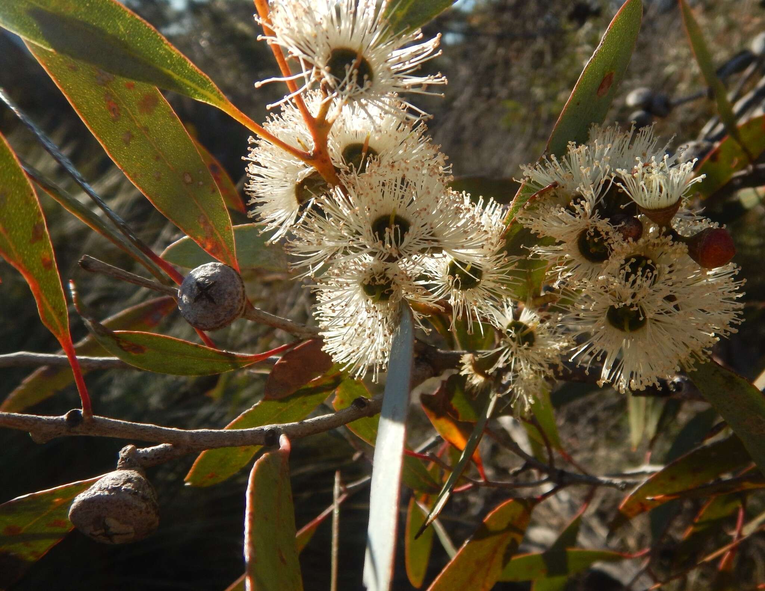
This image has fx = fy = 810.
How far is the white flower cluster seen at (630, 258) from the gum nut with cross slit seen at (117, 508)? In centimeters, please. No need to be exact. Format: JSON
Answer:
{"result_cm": 8}
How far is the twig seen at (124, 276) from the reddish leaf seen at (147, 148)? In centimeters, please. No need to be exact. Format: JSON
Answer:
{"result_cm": 2}
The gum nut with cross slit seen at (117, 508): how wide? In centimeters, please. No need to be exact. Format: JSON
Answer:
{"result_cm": 1}
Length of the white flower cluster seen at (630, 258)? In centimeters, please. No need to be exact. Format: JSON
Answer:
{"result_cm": 4}
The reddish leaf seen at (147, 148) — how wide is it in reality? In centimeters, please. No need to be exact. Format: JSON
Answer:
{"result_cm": 1}
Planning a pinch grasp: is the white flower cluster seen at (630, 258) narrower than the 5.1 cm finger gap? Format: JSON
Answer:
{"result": true}
